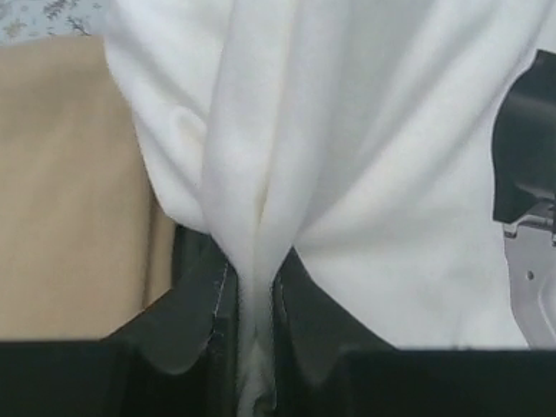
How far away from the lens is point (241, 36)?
0.12 meters

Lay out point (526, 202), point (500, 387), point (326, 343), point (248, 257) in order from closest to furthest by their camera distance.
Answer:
point (500, 387)
point (326, 343)
point (248, 257)
point (526, 202)

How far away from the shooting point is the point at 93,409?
37mm

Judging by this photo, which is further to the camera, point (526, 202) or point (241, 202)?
point (526, 202)

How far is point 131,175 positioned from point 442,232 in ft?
0.39

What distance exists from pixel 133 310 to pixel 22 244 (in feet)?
0.20

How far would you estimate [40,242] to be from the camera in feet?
0.78

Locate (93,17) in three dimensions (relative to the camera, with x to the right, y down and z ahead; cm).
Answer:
(-11.9, -12.3, 35.2)

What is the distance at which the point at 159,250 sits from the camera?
0.769 ft

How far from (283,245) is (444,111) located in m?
0.08

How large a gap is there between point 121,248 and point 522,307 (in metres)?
0.15

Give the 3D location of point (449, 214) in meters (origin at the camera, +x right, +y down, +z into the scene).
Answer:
(0.052, 0.002, 0.173)

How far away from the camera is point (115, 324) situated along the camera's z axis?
8.75 inches

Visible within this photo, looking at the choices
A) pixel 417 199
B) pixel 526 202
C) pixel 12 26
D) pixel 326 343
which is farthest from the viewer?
pixel 12 26

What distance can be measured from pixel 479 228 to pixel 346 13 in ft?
0.29

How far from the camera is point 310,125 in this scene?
12.2 cm

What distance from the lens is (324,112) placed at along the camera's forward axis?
125 mm

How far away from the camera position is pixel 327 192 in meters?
0.15

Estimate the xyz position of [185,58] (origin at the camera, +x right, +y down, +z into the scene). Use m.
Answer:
(-0.020, -0.033, 0.121)

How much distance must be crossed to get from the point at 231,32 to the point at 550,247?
0.14 m

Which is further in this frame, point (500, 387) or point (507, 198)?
point (507, 198)

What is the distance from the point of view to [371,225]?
0.16 m

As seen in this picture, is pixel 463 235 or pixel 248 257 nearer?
pixel 248 257
